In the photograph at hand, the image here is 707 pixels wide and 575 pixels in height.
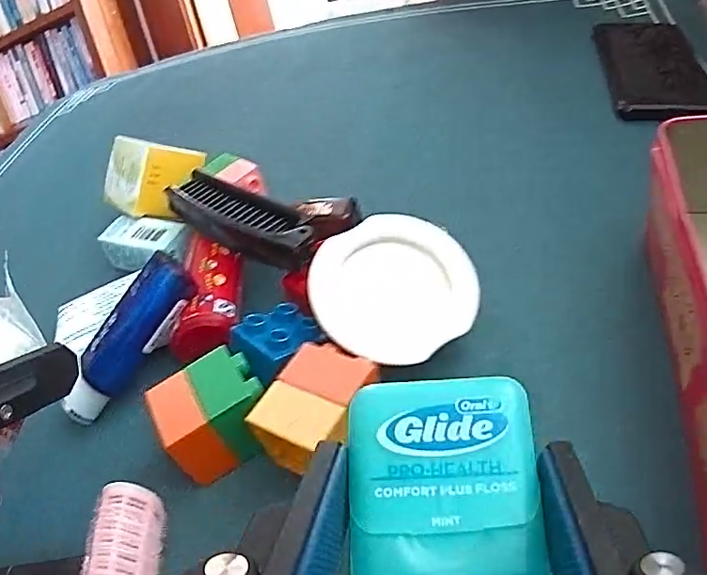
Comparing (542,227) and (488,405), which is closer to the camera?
(488,405)

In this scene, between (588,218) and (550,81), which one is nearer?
(588,218)

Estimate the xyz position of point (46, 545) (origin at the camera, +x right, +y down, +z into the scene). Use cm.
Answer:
(-14.1, 11.0, 21.3)

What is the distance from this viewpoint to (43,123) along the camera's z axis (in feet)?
2.126

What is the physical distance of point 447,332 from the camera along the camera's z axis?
0.717 ft

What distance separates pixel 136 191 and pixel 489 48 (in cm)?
30.9

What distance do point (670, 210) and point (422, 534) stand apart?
0.154m

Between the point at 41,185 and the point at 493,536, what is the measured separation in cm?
53.9

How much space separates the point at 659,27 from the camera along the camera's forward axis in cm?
40.7

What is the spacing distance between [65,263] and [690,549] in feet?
1.315

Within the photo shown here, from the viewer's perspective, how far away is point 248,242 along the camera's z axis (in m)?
0.262

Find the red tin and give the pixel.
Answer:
(680, 328)

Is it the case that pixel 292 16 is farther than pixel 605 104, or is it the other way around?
pixel 292 16

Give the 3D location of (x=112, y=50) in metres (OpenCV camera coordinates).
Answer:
(-0.608, -0.576, 1.251)

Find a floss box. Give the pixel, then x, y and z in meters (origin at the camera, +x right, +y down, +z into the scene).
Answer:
(442, 493), at (0.017, 0.040, 0.106)

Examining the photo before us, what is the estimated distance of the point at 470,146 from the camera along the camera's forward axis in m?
0.344

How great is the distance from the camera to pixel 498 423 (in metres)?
0.112

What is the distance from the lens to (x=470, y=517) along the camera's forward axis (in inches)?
4.05

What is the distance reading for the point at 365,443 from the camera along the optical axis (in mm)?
116
